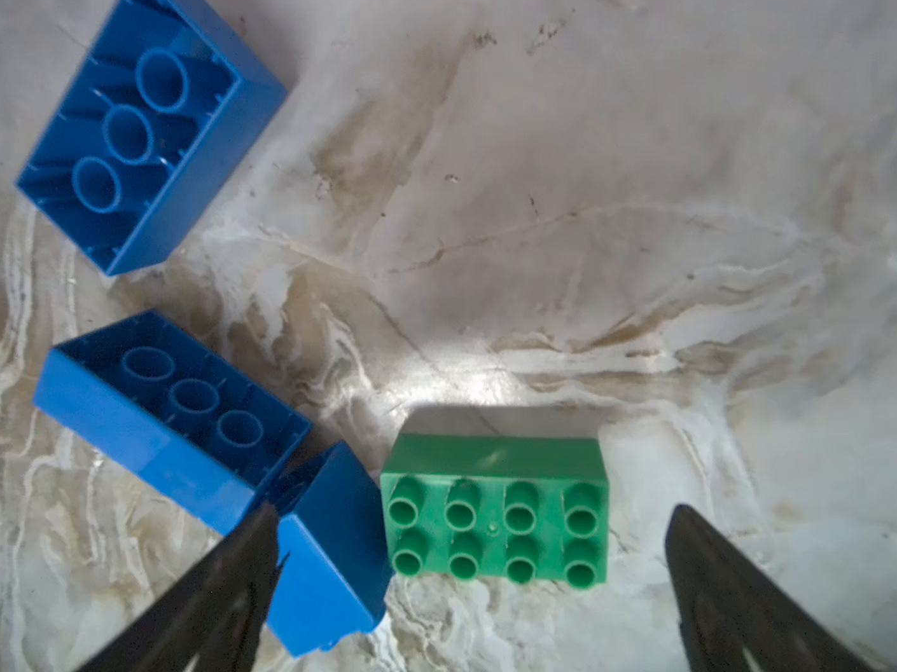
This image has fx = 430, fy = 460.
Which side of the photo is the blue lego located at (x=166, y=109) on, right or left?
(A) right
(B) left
B
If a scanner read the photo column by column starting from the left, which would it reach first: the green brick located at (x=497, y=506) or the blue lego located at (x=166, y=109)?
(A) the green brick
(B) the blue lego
B
